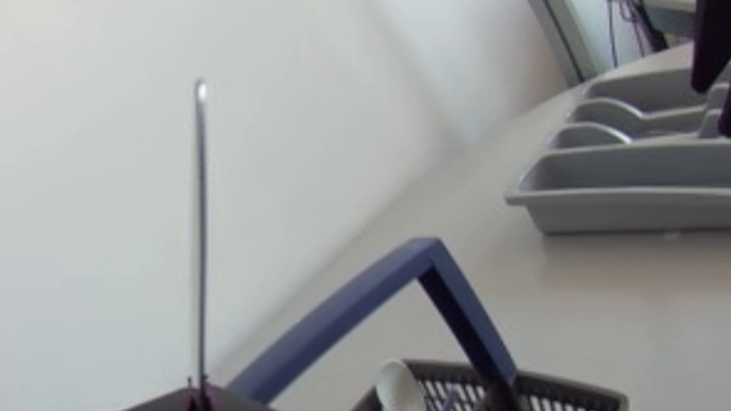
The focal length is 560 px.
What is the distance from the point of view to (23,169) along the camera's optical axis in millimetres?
570

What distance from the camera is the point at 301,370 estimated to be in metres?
0.179

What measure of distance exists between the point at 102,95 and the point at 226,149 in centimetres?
18.4

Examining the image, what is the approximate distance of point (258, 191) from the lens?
0.770 meters

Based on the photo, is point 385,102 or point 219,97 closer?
point 219,97

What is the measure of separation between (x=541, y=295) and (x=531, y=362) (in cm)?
8.7

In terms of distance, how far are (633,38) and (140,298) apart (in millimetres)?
1346

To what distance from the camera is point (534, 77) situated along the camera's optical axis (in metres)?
1.232

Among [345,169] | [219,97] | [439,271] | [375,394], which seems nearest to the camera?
[439,271]

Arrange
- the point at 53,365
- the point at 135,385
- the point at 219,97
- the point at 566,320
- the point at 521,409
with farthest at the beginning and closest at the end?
1. the point at 219,97
2. the point at 135,385
3. the point at 53,365
4. the point at 566,320
5. the point at 521,409

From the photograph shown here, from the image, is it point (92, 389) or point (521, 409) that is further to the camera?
point (92, 389)

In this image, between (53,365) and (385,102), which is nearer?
(53,365)

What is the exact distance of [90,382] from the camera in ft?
1.954

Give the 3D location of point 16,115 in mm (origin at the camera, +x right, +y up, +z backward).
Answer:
(-406, 117, -569)

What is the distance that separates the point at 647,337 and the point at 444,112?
2.297 ft

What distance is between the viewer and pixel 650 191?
1.486ft

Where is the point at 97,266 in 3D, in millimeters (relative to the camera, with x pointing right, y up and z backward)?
(-320, -72, -619)

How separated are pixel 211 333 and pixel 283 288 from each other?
4.90 inches

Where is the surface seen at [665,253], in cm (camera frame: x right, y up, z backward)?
(27.4, -3.5, -45.3)

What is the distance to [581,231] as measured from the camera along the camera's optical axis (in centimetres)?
54.8

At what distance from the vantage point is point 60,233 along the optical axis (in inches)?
23.33

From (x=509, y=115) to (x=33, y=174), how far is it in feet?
3.001

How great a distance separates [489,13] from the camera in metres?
1.160
